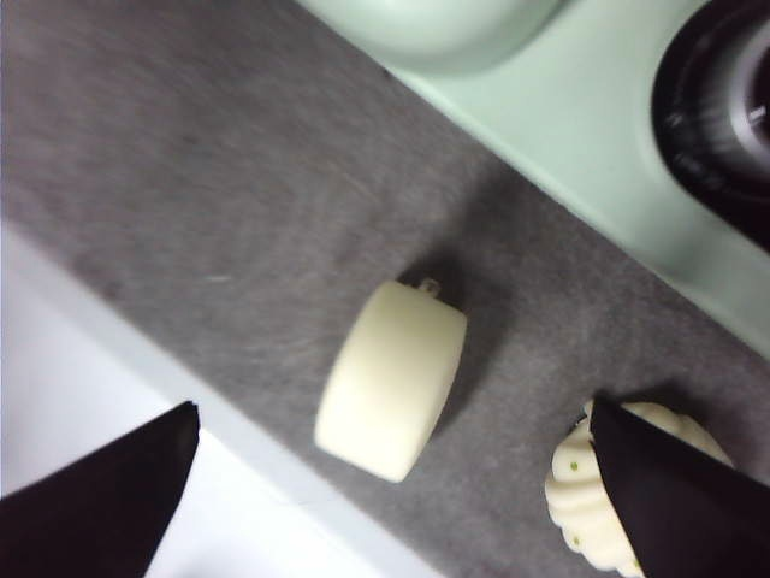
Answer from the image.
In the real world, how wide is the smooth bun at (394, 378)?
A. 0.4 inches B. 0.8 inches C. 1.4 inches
C.
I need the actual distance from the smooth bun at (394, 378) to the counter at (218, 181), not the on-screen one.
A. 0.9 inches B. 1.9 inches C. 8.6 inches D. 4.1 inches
D.
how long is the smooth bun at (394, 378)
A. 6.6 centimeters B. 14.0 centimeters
A.
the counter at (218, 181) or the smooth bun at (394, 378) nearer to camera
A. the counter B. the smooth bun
B.
